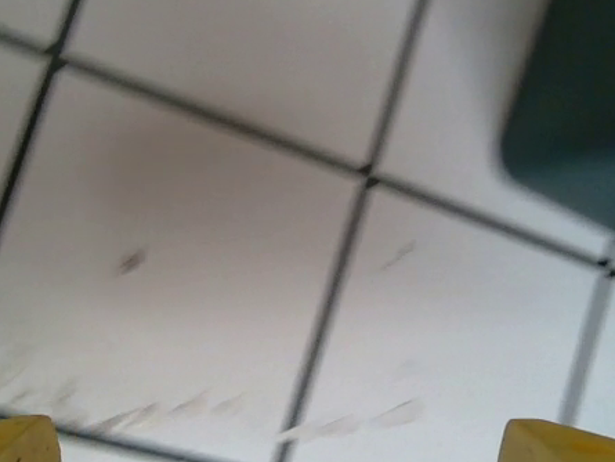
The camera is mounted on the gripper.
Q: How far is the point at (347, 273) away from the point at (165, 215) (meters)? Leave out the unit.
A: 0.060
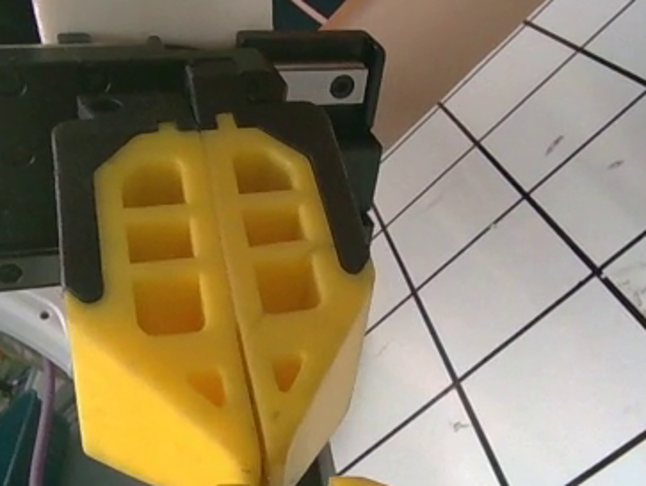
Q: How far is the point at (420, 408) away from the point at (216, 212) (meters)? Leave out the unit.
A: 0.333
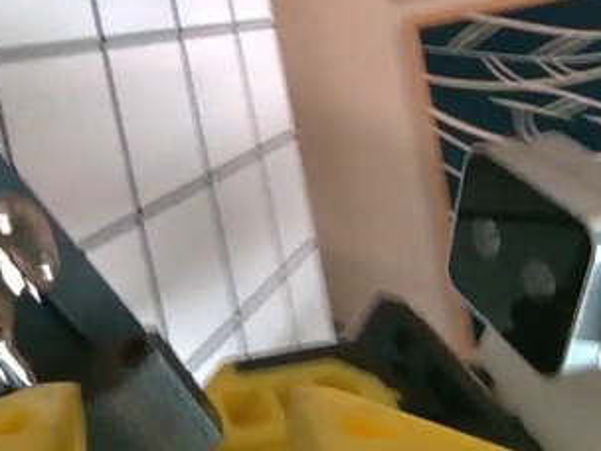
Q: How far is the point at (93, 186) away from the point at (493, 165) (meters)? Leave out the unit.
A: 0.258
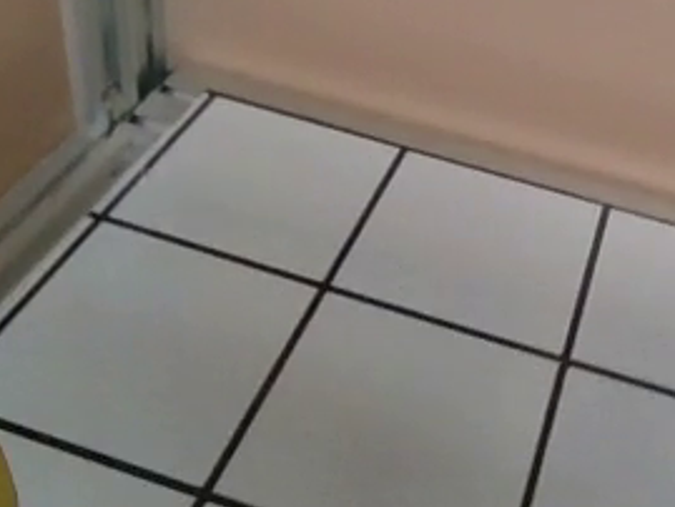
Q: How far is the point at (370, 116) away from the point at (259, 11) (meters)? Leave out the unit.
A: 0.077
